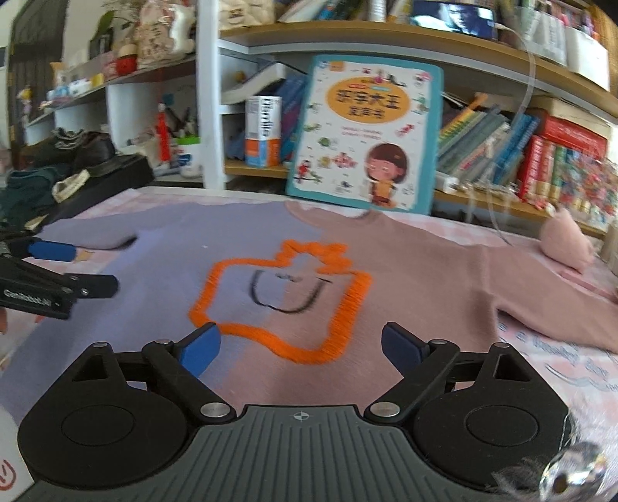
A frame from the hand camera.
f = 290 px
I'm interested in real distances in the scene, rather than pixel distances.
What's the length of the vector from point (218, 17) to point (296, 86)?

Somewhere around 223 millimetres.

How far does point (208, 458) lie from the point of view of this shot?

Somewhere near 40 millimetres.

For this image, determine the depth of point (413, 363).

96 millimetres.

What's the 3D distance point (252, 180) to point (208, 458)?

Looks like 628 millimetres.

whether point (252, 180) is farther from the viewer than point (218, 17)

Yes

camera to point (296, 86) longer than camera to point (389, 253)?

Yes

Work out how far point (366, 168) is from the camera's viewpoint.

That's 449 millimetres.

